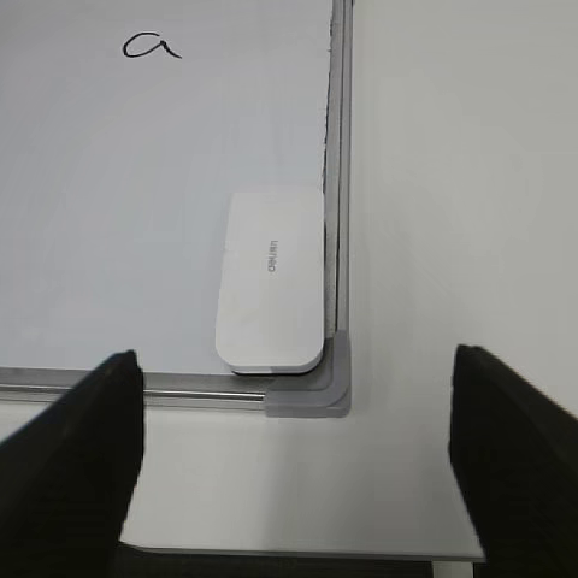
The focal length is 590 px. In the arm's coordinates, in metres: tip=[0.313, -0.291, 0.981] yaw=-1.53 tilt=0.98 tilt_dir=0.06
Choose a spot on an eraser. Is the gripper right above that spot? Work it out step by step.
Eraser: pixel (270, 281)
Where the gripper would land: (303, 539)
Offset right in the image ≈ -0.017 m
Offset up in the image ≈ 0.135 m
Image right, in the arm's axes = (cos(yaw), sin(yaw)) = (cos(-1.53), sin(-1.53)) = (0.041, -0.999)
Image up, in the arm's axes = (-sin(yaw), cos(yaw)) = (0.999, 0.041)
Move = offset right × image right + offset up × image up = -0.017 × (0.041, -0.999) + 0.135 × (0.999, 0.041) = (0.134, 0.023) m
New position = tip + move = (0.313, -0.291) + (0.134, 0.023) = (0.447, -0.268) m
Length of the move = √(0.134² + 0.023²) = 0.136 m
Lined up (within 0.02 m)? 0.136 ≥ 0.02, so no
